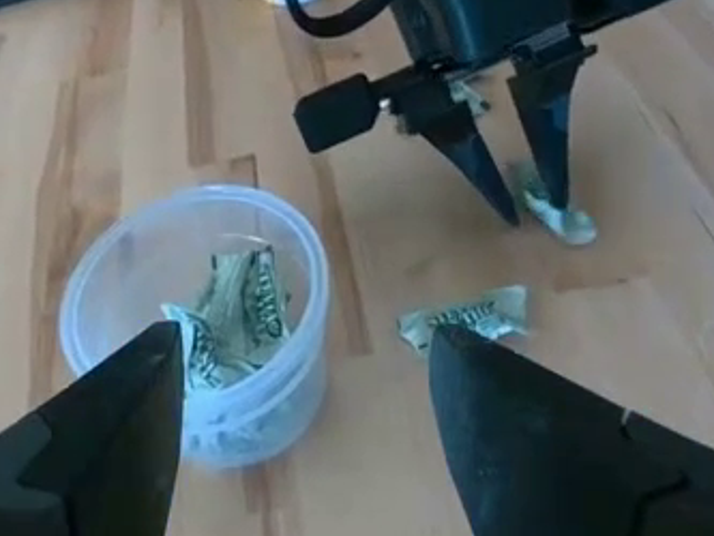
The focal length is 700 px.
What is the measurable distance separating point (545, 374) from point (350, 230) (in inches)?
11.47

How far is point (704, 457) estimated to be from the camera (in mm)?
72

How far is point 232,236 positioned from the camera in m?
0.30

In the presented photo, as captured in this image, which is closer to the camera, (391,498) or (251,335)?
(251,335)

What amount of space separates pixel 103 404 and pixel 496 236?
310mm

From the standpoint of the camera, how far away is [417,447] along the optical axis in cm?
30.4

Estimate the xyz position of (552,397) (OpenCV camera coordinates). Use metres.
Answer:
(0.021, 0.014, 0.084)

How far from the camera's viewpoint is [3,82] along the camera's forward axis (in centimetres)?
50.9

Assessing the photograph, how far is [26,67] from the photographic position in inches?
20.36

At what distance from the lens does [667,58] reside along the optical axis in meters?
0.43

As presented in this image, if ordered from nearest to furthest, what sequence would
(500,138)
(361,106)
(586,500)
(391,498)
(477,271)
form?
1. (586,500)
2. (391,498)
3. (361,106)
4. (477,271)
5. (500,138)

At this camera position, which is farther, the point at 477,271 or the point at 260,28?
the point at 260,28

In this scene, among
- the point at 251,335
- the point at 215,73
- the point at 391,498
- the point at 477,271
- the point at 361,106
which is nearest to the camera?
the point at 251,335

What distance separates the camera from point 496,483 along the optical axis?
89 mm

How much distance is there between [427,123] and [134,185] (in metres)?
0.19

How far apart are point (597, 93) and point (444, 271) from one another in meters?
0.15

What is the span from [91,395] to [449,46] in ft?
0.82

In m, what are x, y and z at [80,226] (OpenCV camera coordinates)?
(-0.169, -0.025, 0.405)

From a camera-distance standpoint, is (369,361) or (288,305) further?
(369,361)

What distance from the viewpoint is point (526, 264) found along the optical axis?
1.159 ft

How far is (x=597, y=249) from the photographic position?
13.94 inches

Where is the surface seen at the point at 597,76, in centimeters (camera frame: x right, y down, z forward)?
(13.8, -11.3, 42.7)

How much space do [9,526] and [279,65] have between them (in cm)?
45.9
